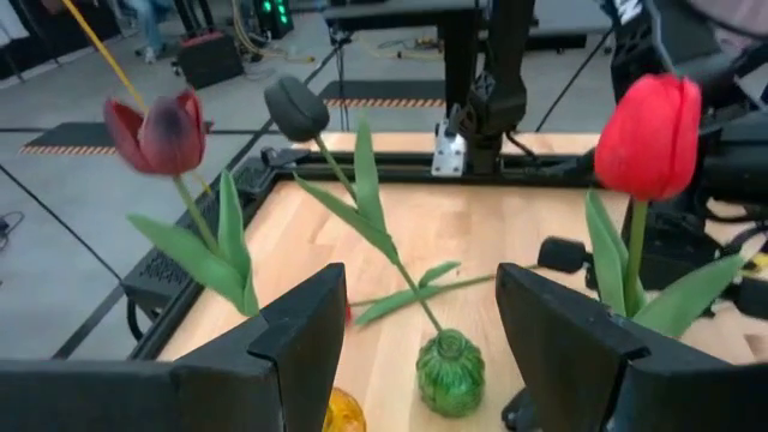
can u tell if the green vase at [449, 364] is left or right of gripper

right

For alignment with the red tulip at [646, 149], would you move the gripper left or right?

right

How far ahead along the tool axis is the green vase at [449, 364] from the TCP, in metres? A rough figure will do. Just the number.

0.18

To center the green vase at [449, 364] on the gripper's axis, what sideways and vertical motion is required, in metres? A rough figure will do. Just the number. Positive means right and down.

0.04, 0.18

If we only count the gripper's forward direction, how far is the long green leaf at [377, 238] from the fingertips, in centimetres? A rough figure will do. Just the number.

17

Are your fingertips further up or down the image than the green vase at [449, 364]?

Up.

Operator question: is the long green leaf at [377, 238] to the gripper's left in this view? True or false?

True.

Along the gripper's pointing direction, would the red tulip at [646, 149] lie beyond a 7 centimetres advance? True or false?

False.

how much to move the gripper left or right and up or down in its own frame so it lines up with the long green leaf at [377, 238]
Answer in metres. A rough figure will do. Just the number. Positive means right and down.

-0.02, 0.06

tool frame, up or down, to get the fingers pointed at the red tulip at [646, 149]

up

